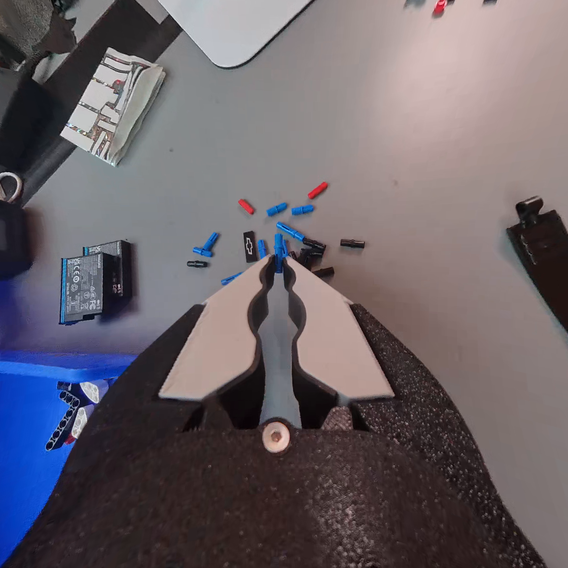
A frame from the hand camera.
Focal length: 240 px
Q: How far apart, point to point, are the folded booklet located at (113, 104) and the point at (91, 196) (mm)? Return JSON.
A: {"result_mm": 91}
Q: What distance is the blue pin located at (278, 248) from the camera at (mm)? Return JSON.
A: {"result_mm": 163}
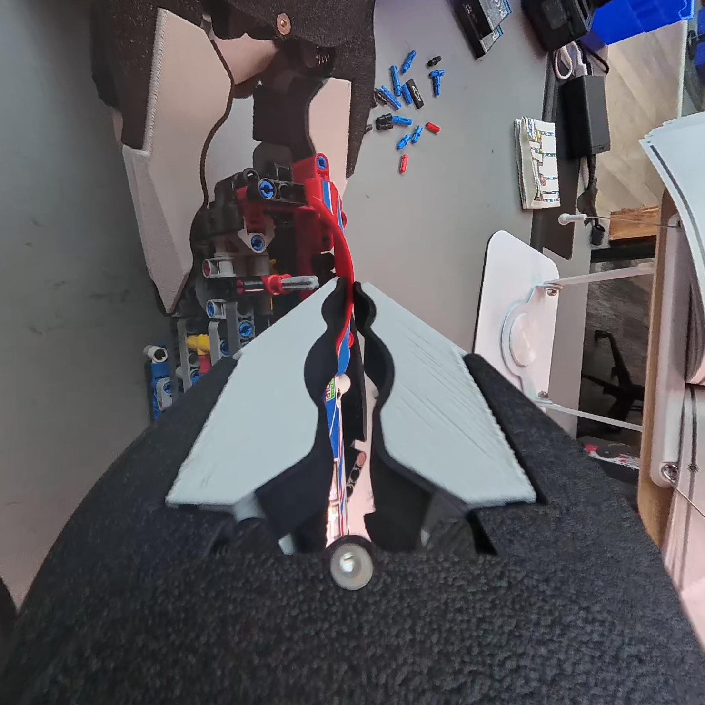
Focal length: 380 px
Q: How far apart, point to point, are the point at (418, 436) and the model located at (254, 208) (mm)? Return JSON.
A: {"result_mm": 115}
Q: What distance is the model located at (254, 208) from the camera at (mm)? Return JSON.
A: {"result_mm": 148}
